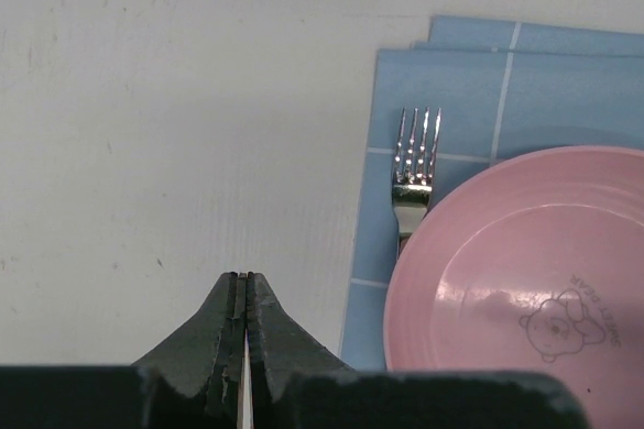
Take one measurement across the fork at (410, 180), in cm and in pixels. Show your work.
Physical span ≈ 2.3 cm
Edges: (392, 178), (431, 183)
Span in the image = √((431 − 392)² + (183 − 178)²) = 39 px
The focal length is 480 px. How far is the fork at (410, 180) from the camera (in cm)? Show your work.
Depth = focal length × physical span / span in the image = 480 × 2.3 / 39 = 28.3 cm
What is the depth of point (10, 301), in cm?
36.9
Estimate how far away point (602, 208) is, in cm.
25.5
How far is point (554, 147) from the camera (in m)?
0.246
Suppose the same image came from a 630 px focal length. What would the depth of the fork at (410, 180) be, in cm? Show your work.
Depth = focal length × physical span / span in the image = 630 × 2.3 / 39 = 37.2 cm
